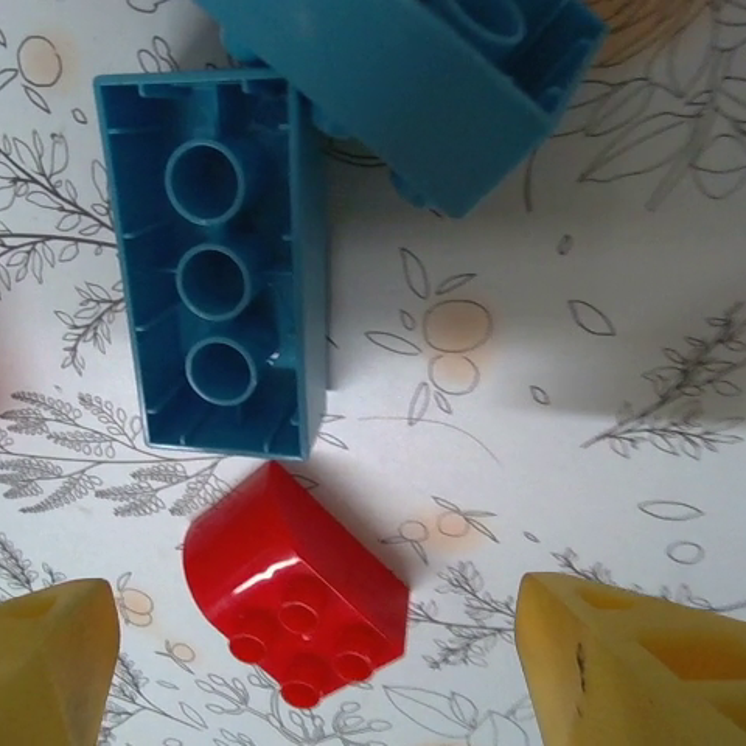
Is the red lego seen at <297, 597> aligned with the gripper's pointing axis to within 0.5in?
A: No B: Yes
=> A: No
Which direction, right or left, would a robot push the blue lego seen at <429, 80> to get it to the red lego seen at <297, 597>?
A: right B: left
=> B: left
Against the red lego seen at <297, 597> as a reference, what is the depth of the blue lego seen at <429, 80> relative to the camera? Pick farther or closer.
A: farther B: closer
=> B: closer
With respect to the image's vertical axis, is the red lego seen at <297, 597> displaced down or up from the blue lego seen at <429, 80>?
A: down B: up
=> A: down
